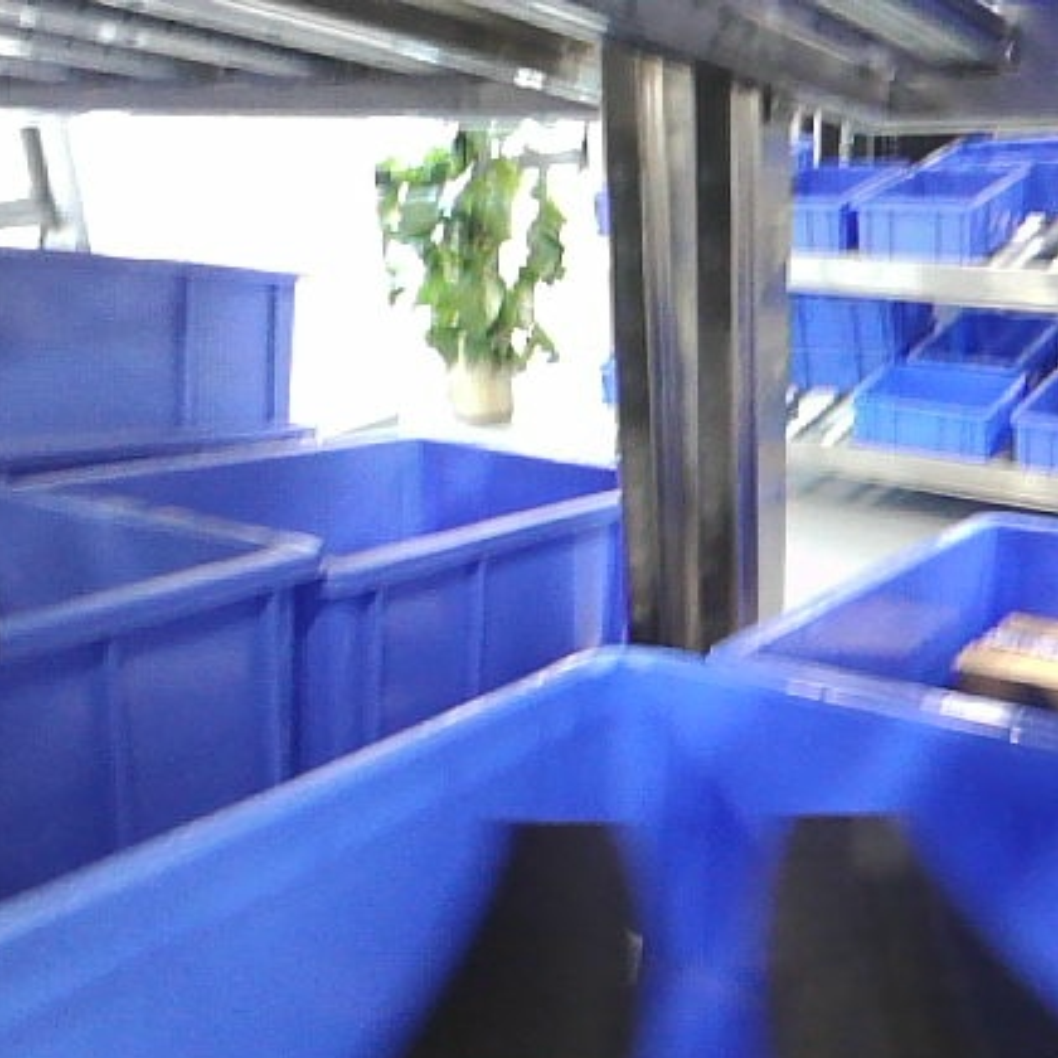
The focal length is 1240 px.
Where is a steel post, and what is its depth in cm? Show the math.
Position in the image: (693, 353)
Endpoints: (615, 347), (786, 338)
Size in the image = √((786 - 615)² + (347 - 338)²) = 171 px
True size ≈ 12.1 cm
Depth = focal length · true size / size in the image = 1240 · 12.1 / 171 = 87.7 cm
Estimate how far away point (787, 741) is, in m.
0.565
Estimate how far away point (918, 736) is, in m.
0.532
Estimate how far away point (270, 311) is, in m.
1.167
